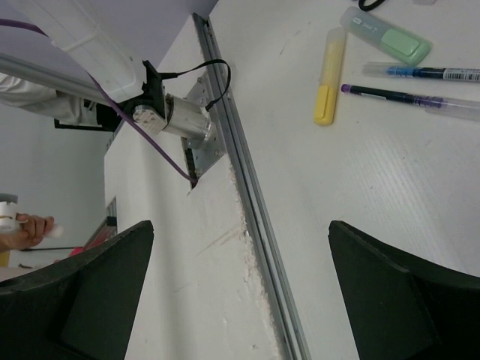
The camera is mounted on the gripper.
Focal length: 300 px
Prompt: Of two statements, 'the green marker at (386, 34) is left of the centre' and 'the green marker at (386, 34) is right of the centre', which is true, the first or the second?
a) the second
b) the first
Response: a) the second

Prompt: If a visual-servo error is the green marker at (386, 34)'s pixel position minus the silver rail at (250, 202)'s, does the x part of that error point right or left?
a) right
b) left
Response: a) right

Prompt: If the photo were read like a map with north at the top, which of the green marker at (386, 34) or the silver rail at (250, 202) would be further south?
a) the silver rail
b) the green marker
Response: a) the silver rail

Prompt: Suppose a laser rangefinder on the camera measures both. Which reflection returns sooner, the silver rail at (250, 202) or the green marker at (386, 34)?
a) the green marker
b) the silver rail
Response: a) the green marker

